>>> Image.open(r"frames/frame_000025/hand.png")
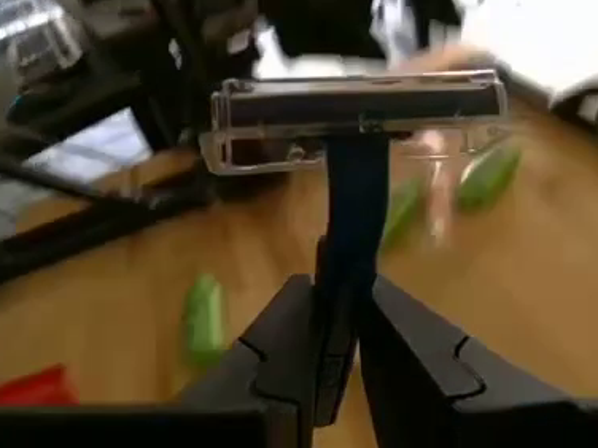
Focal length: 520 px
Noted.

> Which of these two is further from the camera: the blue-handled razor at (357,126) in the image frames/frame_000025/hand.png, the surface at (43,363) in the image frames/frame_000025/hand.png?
the surface at (43,363) in the image frames/frame_000025/hand.png
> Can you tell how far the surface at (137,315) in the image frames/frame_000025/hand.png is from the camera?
~21.6 in
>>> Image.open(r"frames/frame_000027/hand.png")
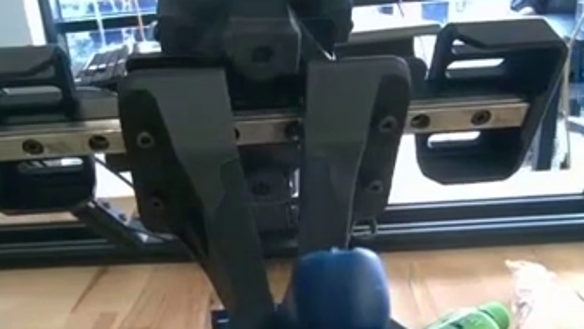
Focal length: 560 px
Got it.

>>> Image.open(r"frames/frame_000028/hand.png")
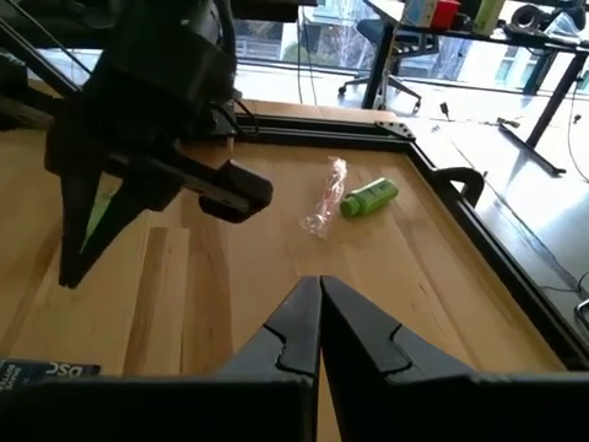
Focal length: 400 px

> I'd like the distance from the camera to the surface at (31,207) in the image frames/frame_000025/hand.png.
~30.6 in
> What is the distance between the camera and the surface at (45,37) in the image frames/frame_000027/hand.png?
~127.7 in
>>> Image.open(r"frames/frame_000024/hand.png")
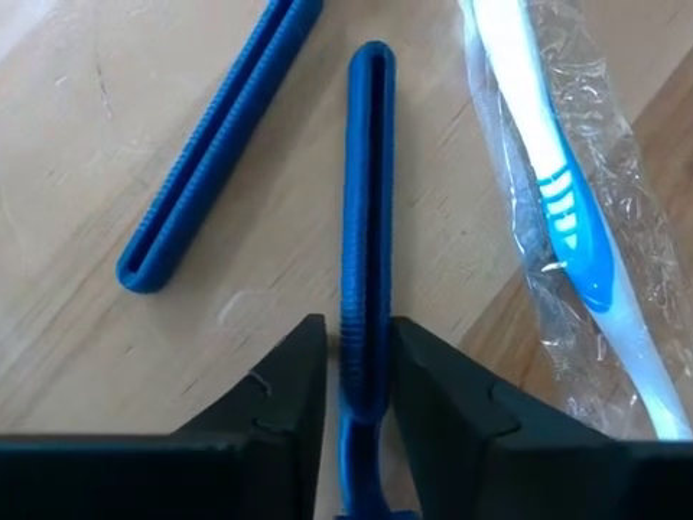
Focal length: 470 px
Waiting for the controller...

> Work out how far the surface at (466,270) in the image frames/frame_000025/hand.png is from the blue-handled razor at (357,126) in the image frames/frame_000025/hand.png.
~16.8 in
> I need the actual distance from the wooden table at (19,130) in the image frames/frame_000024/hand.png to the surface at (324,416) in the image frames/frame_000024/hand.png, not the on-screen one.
~3.8 in
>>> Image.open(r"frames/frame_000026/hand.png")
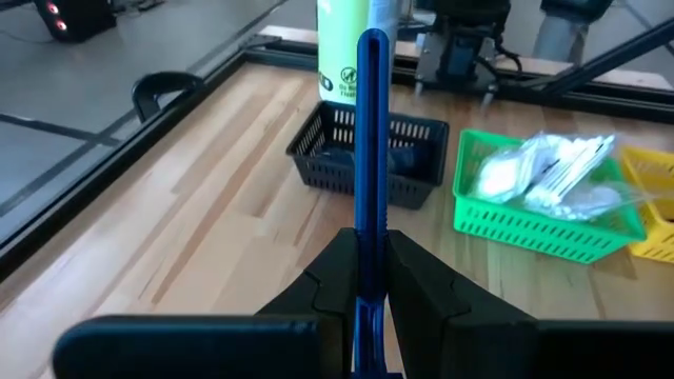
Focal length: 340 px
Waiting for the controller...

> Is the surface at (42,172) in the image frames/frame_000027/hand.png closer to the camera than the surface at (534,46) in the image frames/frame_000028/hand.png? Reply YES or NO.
YES
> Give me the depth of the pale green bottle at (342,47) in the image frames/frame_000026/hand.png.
~17.4 in
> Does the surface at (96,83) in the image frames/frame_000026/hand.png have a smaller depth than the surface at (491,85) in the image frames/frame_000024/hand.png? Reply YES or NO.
NO
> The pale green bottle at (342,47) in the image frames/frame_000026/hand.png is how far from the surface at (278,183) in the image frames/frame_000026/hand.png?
~7.9 in
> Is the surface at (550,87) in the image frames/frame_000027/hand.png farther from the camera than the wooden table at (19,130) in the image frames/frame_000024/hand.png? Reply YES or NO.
YES
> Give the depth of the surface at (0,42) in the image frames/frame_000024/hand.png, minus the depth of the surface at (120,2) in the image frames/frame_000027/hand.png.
-124.7 in
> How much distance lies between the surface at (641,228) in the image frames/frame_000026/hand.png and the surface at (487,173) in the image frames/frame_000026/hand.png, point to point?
~4.9 in
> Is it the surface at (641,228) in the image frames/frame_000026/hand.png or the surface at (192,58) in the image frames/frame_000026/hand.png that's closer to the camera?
the surface at (641,228) in the image frames/frame_000026/hand.png
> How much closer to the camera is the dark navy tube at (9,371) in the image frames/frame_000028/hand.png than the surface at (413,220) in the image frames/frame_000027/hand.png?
12.5 in
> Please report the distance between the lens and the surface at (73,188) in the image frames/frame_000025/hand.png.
~24.3 in
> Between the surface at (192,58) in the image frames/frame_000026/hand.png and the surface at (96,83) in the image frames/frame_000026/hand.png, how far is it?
~27.4 in
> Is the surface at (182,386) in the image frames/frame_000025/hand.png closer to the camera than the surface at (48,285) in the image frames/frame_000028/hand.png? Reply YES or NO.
NO
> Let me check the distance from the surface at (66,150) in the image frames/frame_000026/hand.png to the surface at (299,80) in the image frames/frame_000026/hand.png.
~73.8 in
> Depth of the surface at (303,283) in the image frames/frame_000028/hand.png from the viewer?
~3.9 in
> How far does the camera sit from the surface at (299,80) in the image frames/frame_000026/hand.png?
~22.6 in
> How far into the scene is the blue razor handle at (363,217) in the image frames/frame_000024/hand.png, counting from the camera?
~4.0 in
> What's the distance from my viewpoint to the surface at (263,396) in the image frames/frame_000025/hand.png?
~2.4 in
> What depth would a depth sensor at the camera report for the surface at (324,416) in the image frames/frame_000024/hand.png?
~3.8 in
